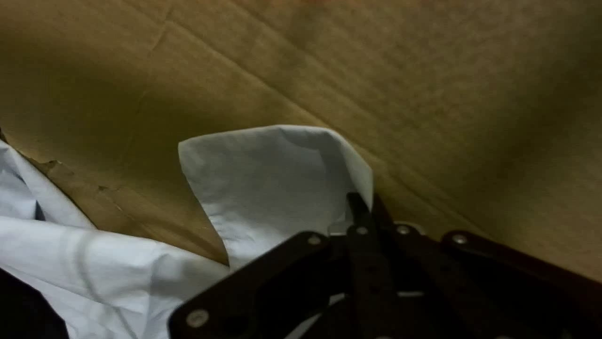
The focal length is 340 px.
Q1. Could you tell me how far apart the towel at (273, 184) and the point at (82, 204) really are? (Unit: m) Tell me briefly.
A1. About 0.180 m apart.

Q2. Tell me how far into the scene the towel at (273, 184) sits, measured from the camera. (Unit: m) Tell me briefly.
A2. It's 0.204 m away.

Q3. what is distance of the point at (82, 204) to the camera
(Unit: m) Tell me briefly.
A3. The point at (82, 204) sits about 0.281 m away.

